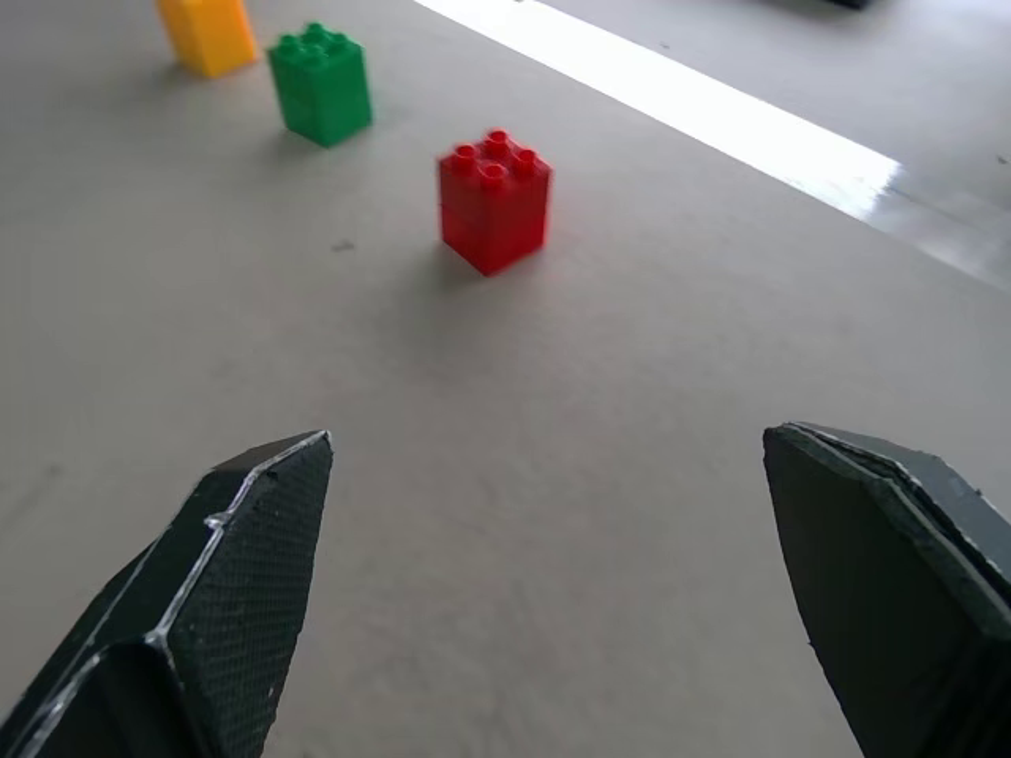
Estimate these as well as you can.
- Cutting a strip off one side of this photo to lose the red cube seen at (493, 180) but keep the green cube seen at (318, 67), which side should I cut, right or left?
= right
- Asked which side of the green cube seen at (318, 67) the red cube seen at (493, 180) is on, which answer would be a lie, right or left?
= left
